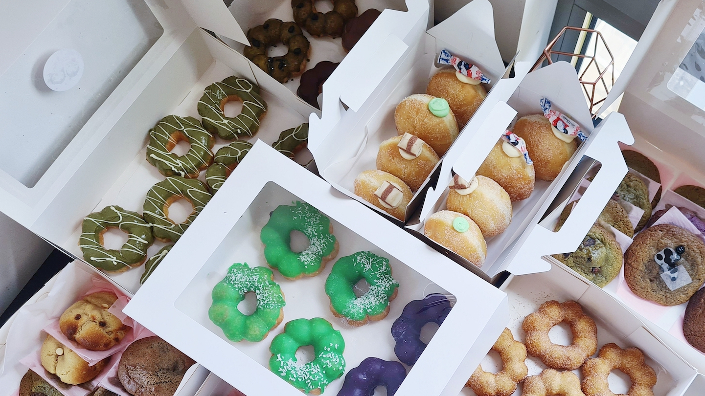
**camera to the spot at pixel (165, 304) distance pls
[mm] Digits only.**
694

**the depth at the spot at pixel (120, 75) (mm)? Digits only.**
837

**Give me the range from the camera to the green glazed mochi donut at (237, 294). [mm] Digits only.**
739

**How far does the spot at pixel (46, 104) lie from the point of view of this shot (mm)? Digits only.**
775

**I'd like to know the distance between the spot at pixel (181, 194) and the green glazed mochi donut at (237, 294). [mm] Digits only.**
203

